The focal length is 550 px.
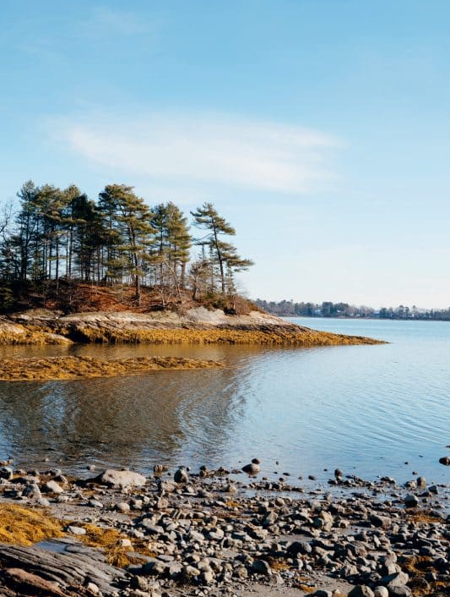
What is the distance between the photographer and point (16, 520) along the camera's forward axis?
12.1 metres

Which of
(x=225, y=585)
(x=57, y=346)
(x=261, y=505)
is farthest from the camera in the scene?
(x=57, y=346)

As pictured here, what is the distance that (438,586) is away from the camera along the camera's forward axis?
1077 centimetres

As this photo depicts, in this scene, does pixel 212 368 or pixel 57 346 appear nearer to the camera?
pixel 212 368

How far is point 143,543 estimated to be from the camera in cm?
1181

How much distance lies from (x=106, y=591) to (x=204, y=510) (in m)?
6.24

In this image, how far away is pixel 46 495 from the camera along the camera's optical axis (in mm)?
15356

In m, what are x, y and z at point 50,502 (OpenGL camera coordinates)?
(-4.87, -5.69, -14.73)

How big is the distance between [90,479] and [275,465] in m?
7.35

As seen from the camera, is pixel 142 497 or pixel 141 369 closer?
pixel 142 497

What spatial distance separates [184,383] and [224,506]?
25522 mm

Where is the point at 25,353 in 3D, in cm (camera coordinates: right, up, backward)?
(-2040, -563, -5527)

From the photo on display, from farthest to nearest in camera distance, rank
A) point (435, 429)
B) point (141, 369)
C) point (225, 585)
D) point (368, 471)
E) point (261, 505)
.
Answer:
1. point (141, 369)
2. point (435, 429)
3. point (368, 471)
4. point (261, 505)
5. point (225, 585)

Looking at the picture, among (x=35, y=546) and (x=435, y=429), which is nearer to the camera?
(x=35, y=546)

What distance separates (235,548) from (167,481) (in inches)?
235

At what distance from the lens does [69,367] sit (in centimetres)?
4351

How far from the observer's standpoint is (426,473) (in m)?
20.7

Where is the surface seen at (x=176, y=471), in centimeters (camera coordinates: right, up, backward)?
(-169, -608, -1891)

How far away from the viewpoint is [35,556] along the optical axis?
9.46 metres

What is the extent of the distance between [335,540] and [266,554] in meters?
2.07

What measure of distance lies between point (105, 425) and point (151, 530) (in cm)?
1387

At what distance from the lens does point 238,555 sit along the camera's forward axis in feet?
38.1

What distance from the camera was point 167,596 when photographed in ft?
30.7
